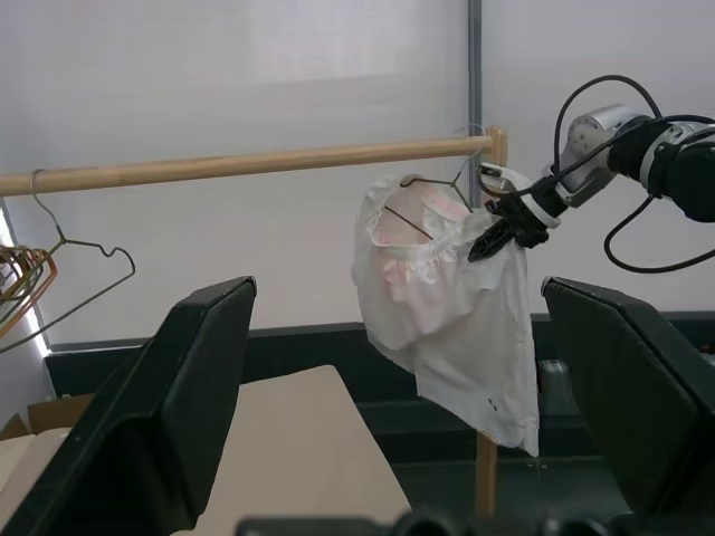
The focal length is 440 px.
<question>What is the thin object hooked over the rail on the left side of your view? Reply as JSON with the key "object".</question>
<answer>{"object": "wire clothes hanger"}</answer>
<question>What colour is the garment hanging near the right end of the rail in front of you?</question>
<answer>White</answer>
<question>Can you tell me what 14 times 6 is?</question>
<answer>14 times 6 is 84.</answer>
<question>Who's closer to the camera, the point at (604, 141) or the point at (483, 283)?</question>
<answer>the point at (604, 141)</answer>
<question>The point at (699, 356) and the white shorts @ (447, 303): which one is nearer to the camera?</question>
<answer>the point at (699, 356)</answer>
<question>How far is the white shorts @ (447, 303) from the wooden rail @ (222, 164)? A rough figure will do.</question>
<answer>36 centimetres</answer>
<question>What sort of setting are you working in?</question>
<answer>A robot workspace with a clothes rail</answer>
<question>what is distance of the wooden rail @ (222, 164) to the camera
A rough figure will do.</question>
<answer>61 centimetres</answer>
